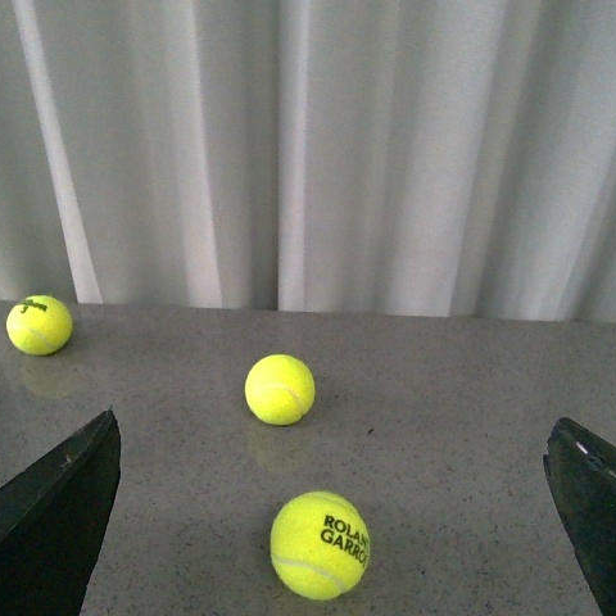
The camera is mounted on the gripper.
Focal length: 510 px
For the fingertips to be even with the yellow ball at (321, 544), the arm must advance 0.125 m.
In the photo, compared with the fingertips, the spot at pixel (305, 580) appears lower.
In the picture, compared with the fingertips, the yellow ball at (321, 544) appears lower.
